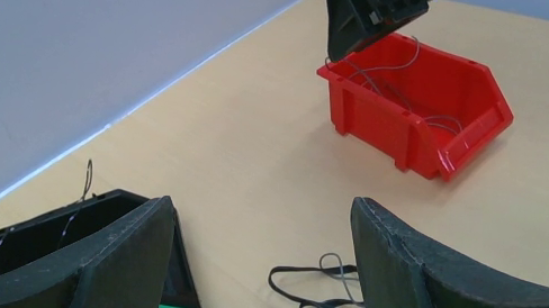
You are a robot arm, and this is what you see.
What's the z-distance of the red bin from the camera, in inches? 21.1 inches
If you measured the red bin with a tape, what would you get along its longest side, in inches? 7.8 inches
